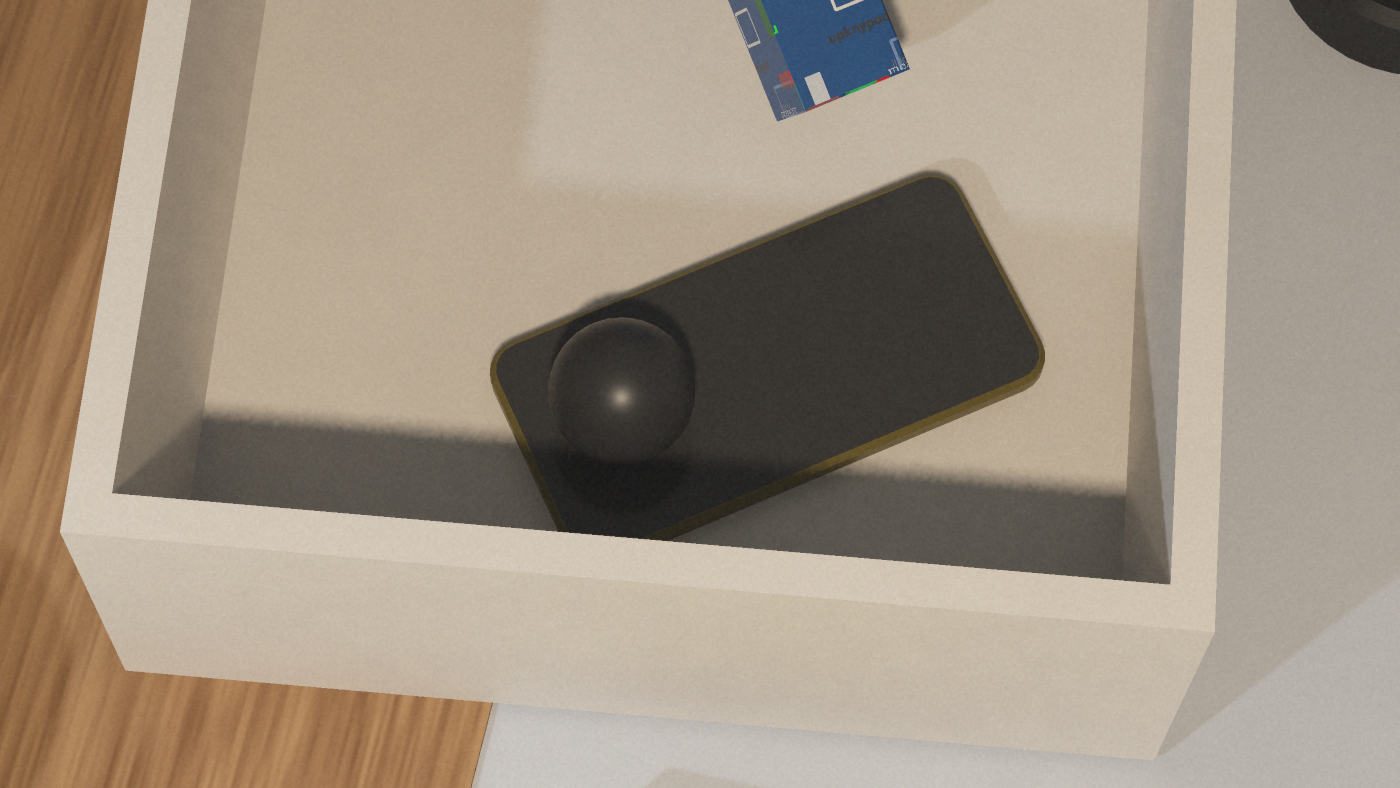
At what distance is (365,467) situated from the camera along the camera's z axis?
1041 mm

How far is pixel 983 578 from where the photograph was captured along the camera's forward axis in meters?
0.91

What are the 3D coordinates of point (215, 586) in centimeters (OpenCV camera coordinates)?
(-13.0, 5.2, 94.0)

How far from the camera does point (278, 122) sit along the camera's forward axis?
1.08 m

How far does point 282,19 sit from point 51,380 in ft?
0.45

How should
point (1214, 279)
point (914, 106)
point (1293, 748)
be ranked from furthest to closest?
point (914, 106), point (1293, 748), point (1214, 279)

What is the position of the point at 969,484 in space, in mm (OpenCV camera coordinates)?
(80, 27, 1041)

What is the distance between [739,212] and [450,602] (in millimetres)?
195

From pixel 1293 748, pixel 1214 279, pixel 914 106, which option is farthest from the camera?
pixel 914 106

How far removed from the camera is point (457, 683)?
1.00m

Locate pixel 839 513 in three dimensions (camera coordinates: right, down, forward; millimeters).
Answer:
(41, 35, 1037)

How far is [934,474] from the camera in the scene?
1042mm

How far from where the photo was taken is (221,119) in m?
1.03

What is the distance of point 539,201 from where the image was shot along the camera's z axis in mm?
1074

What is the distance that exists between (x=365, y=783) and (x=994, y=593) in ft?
0.69

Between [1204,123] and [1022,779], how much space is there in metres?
0.20

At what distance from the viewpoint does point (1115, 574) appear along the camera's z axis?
1.03 m

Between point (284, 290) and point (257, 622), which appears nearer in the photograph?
point (257, 622)

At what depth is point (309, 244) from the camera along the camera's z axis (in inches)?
42.06

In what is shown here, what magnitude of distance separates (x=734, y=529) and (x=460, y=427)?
0.09 meters

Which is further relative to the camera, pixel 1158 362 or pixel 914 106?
pixel 914 106

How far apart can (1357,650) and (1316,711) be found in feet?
0.07

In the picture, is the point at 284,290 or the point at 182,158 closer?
the point at 182,158
